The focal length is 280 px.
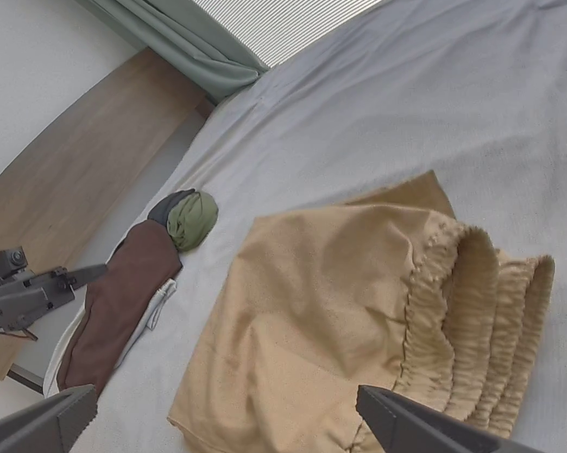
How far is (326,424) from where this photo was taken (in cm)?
12.2

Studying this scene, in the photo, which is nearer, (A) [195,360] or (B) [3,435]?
(B) [3,435]

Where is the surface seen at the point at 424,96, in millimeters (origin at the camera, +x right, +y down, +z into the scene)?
(179, -160, 326)

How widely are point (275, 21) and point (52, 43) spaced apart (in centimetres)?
96.5

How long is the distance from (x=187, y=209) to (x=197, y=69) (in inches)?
37.43

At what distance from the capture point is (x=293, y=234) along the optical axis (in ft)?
0.800

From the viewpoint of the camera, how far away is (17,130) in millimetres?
696

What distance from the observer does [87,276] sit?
0.285 meters

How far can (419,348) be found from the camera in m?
0.140

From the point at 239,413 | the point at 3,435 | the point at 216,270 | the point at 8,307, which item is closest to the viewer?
the point at 3,435

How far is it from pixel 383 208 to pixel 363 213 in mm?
15

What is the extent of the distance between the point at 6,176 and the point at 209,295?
0.891 meters

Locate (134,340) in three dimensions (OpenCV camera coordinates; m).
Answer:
(-0.232, 0.181, 0.382)

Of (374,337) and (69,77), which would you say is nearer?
(374,337)

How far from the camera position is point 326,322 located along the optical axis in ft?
0.609

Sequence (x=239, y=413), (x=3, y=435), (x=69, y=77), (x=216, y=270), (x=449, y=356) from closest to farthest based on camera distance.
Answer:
1. (x=3, y=435)
2. (x=449, y=356)
3. (x=239, y=413)
4. (x=216, y=270)
5. (x=69, y=77)

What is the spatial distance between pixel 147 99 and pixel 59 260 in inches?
31.06

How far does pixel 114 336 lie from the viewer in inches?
15.26

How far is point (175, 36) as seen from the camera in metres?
1.043

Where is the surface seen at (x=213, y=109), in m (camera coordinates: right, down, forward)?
(-0.318, -0.568, 1.278)

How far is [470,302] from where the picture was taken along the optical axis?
0.438 ft

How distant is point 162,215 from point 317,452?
529mm

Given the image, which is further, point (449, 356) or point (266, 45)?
point (266, 45)
